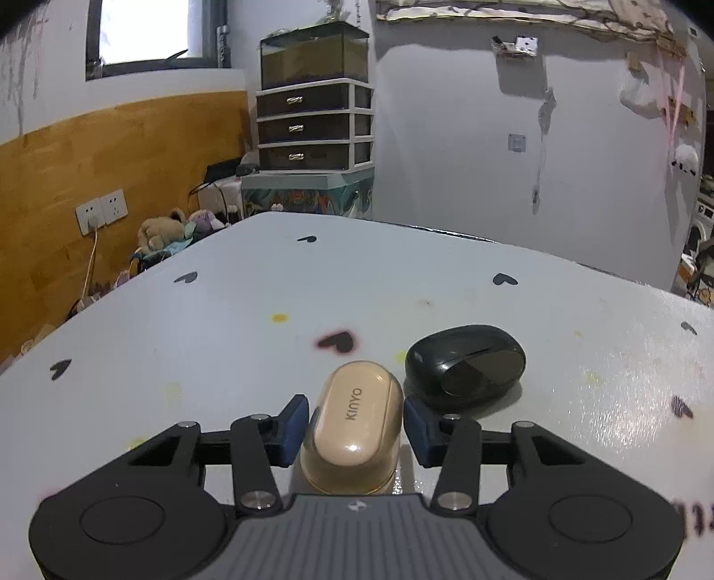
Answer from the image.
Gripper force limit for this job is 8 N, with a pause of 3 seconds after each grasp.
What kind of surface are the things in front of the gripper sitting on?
They are on a white tabletop decorated with small dark hearts.
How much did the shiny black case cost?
The photo doesn't show its price, so I can't tell.
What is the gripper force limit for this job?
8 N
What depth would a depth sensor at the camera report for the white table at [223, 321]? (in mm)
272
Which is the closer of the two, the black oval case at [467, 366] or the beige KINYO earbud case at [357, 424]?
beige KINYO earbud case
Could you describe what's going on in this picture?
A black gripper has its two fingers on either side of a small beige case, with a glossy black case just behind it. They are on a white surface dotted with dark heart shapes. In the background there are drawers with a glass tank on top, some plush toys and a window.
